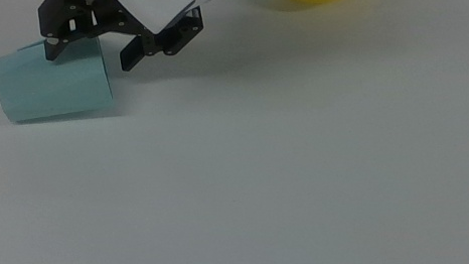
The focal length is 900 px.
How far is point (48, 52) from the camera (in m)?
0.84
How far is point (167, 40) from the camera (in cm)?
86.7
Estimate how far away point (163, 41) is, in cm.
86.6
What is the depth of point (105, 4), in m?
0.78
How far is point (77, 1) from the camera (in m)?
0.77
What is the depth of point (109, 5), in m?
0.78
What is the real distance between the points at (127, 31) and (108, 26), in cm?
3.4
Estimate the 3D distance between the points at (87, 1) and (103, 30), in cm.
3.5
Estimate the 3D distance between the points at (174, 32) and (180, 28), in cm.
1.8
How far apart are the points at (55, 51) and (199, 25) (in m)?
0.14
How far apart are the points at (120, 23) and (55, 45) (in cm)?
7.9
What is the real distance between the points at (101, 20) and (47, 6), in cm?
4.9
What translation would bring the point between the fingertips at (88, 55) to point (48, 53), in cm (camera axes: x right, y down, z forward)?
-3.3, 0.1, -3.2
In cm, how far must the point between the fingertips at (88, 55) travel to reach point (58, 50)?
4.7
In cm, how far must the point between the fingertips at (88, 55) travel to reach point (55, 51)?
4.7
